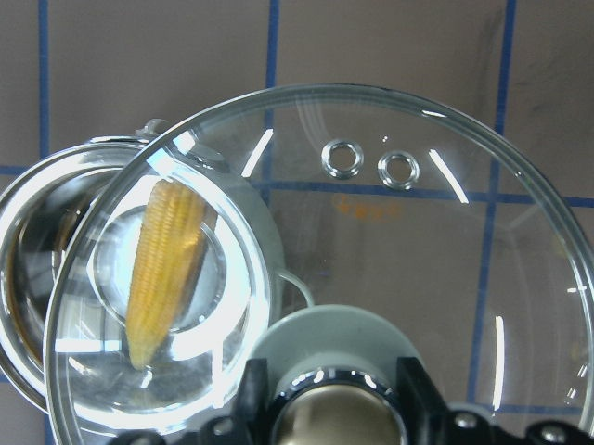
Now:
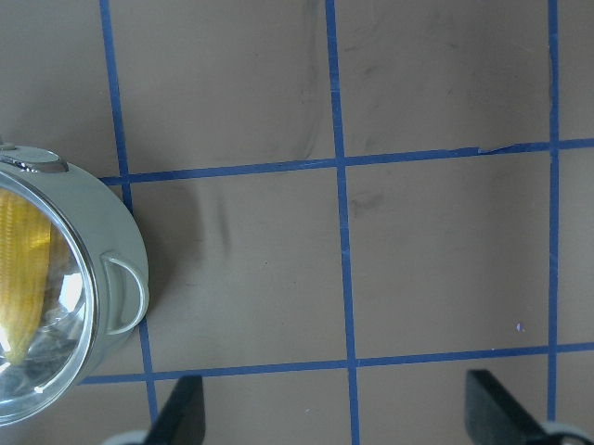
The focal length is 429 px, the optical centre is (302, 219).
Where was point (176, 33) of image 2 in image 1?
[345, 43]
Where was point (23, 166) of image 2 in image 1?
[200, 161]
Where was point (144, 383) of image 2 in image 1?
hidden
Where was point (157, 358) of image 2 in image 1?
hidden
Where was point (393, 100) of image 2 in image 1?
[557, 141]
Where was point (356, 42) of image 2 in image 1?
[529, 76]
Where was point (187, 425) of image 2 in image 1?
on the gripper
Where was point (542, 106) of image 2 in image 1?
out of view
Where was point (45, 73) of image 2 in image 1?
[201, 66]
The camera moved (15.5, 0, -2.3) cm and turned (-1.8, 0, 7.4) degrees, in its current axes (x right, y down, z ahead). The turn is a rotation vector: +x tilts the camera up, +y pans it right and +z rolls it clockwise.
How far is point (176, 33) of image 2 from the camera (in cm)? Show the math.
Match in image 1: (345, 43)
Lens distortion: small
With the camera's turn undone = (345, 43) rotated by (1.8, 0, -7.4) degrees = (321, 23)
Shift in x = 321 − 176 = 145 px
Pixels from centre = 321 − 302 = 19 px
Depth = (focal length × move right − pixels from centre × move ahead) / shift = (429 × 15.5 − 19 × (-2.3)) / 145 = (6649.5 − (-43.7)) / 145 = 6693.2 / 145 = 46.2 cm
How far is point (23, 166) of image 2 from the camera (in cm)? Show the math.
Match in image 1: (200, 161)
Lens distortion: small
With the camera's turn undone = (200, 161) rotated by (1.8, 0, -7.4) degrees = (192, 161)
Shift in x = 192 − 23 = 169 px
Pixels from centre = 192 − 302 = -110 px
Depth = (focal length × move right − pixels from centre × move ahead) / shift = (429 × 15.5 − (-110) × (-2.3)) / 169 = (6649.5 − 253) / 169 = 6396.5 / 169 = 37.8 cm
